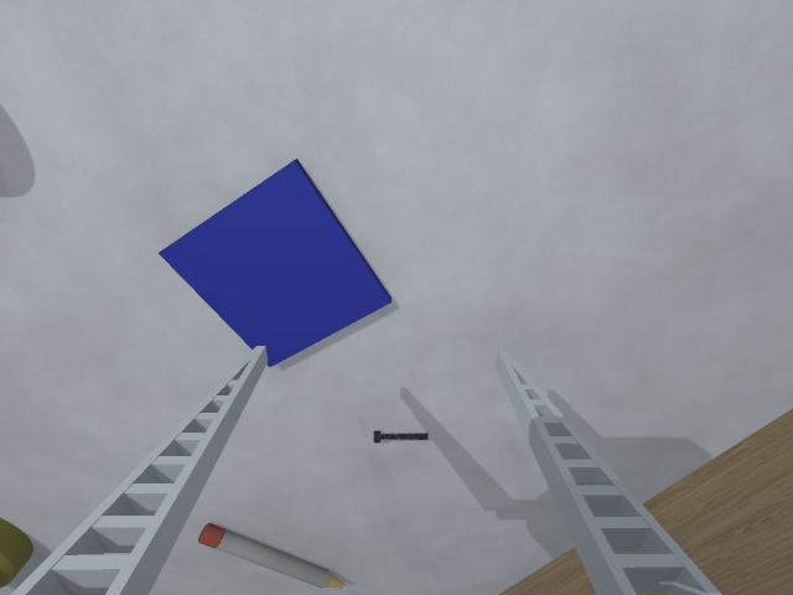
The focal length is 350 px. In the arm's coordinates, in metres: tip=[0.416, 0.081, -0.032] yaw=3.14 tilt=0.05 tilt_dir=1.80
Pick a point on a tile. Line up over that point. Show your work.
Tile: pixel (279, 267)
Spot straight below the gripper: (383, 282)
Error right in the picture ~ -0.053 m
Error up in the picture ~ 0.011 m
Picture right, in the arm's axes = (cos(yaw), sin(yaw)) = (cos(3.14), sin(3.14)) = (-1.000, 0.002)
Picture up, in the arm's axes = (-sin(yaw), cos(yaw)) = (-0.002, -1.000)
Move = error right * picture right + error up * picture up = -0.053 * (-1.000, 0.002) + 0.011 * (-0.002, -1.000) = (0.053, -0.011) m
New position = tip + move = (0.416, 0.081) + (0.053, -0.011) = (0.469, 0.070) m
Distance to move = sqrt(0.053**2 + (-0.011)**2) = 0.054 m
Lined up before moving (within 0.02 m)? 0.054 >= 0.02, so no
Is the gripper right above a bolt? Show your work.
Bolt: pixel (400, 436)
Spot straight below the gripper: (383, 282)
Error right in the picture ~ 0.014 m
Error up in the picture ~ -0.113 m
Picture right, in the arm's axes = (cos(yaw), sin(yaw)) = (cos(3.14), sin(3.14)) = (-1.000, 0.002)
Picture up, in the arm's axes = (-sin(yaw), cos(yaw)) = (-0.002, -1.000)
Move = error right * picture right + error up * picture up = 0.014 * (-1.000, 0.002) + (-0.113) * (-0.002, -1.000) = (-0.014, 0.113) m
New position = tip + move = (0.416, 0.081) + (-0.014, 0.113) = (0.402, 0.194) m
Distance to move = sqrt((-0.014)**2 + 0.113**2) = 0.114 m
Lined up (within 0.02 m)? 0.114 >= 0.02, so no
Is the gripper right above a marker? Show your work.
Marker: pixel (268, 557)
Spot straight below the gripper: (383, 282)
Error right in the picture ~ -0.092 m
Error up in the picture ~ -0.250 m
Picture right, in the arm's axes = (cos(yaw), sin(yaw)) = (cos(3.14), sin(3.14)) = (-1.000, 0.002)
Picture up, in the arm's axes = (-sin(yaw), cos(yaw)) = (-0.002, -1.000)
Move = error right * picture right + error up * picture up = -0.092 * (-1.000, 0.002) + (-0.250) * (-0.002, -1.000) = (0.092, 0.250) m
New position = tip + move = (0.416, 0.081) + (0.092, 0.250) = (0.508, 0.331) m
Distance to move = sqrt(0.092**2 + 0.250**2) = 0.266 m
Lined up (within 0.02 m)? 0.266 >= 0.02, so no
